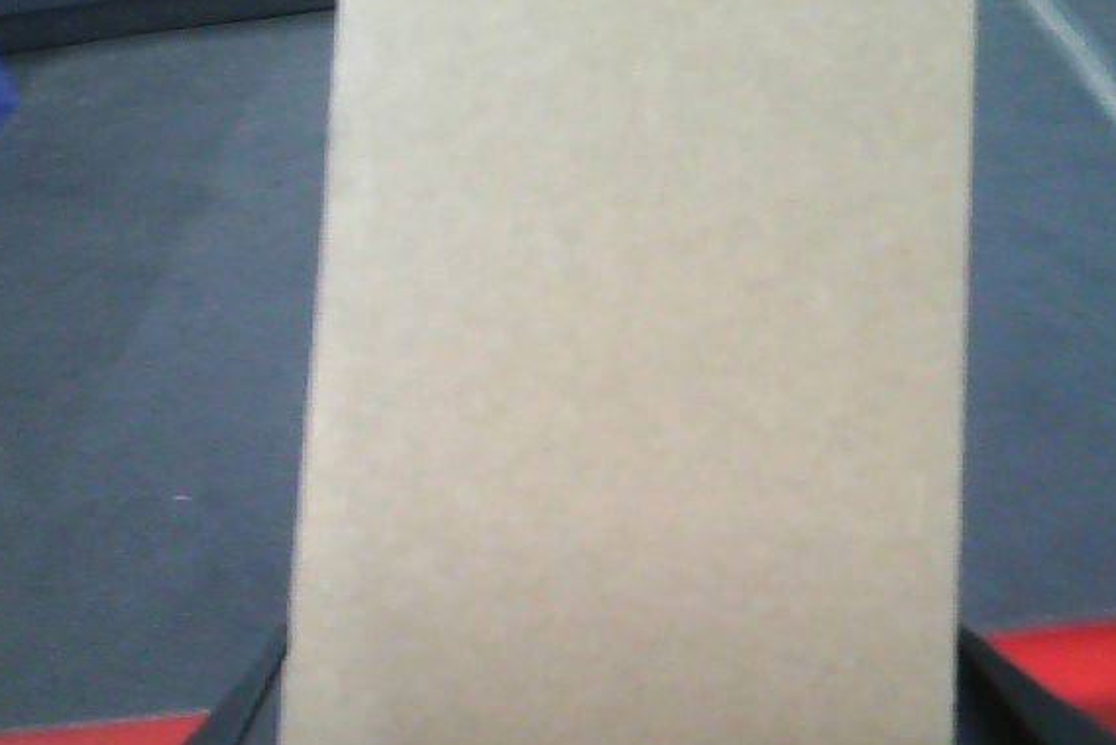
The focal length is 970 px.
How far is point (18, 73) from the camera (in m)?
0.885
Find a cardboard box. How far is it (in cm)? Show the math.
Position in the image: (631, 435)
Edges: (304, 444), (960, 464)
Size in the image = √((960 − 304)² + (464 − 444)²) = 656 px
Real size ≈ 5.5 cm
Depth = focal length × real size / size in the image = 970 × 5.5 / 656 = 8.1 cm
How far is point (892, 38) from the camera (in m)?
0.083
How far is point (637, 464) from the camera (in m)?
0.081
